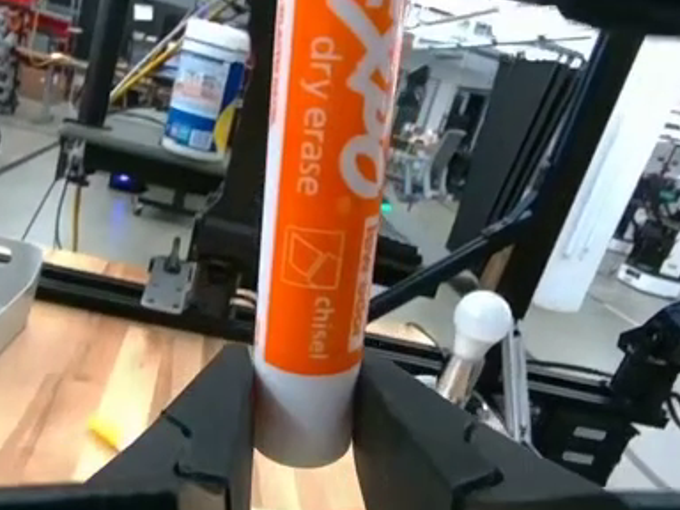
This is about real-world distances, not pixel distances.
Distance from the spot at pixel [647, 227] to the spot at pixel [620, 372]? -> 188in
Distance from the spot at pixel [167, 351] to the spot at pixel [471, 271]? -> 16in
Distance from the spot at pixel [608, 452] to the spot at pixel [631, 307]? -> 178in
the depth at the spot at pixel [608, 452]? -> 32in
Is the spot at pixel [631, 307] more remote from the camera than the spot at pixel [167, 351]? -> yep
